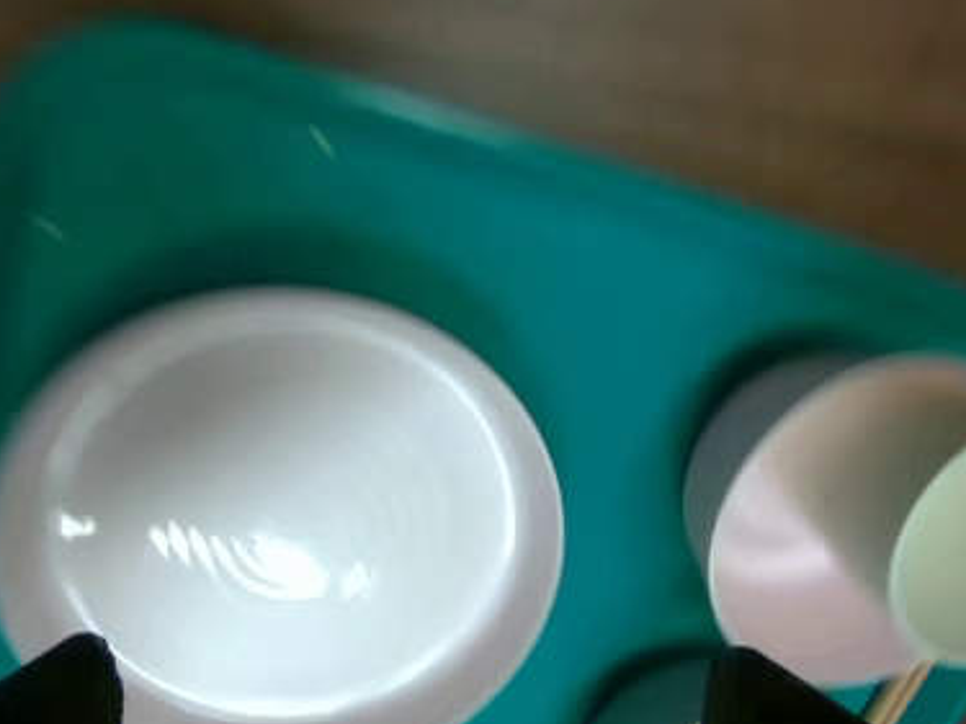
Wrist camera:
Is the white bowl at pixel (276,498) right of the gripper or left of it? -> left
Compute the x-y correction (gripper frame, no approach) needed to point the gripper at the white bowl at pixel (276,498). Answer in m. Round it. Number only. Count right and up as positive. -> -0.05, -0.09
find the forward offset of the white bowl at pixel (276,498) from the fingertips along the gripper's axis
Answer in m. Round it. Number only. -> 0.17
